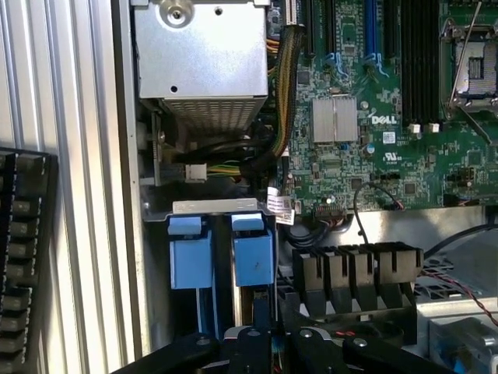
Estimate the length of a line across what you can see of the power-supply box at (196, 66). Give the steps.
Real size ~ 6.1 cm
Opposite edges: (138, 67), (266, 65)
Size in pixels = sqrt((266 - 138)**2 + (67 - 65)**2) = 128 px
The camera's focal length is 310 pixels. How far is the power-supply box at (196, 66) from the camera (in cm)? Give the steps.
Distance from the camera = focal length * real size / size in pixels = 310 * 6.1 / 128 = 14.8 cm
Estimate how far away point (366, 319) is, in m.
0.23
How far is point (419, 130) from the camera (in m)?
0.29
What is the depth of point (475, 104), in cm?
30.7
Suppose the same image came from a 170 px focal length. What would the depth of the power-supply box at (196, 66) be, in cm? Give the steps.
Distance from the camera = focal length * real size / size in pixels = 170 * 6.1 / 128 = 8.1 cm
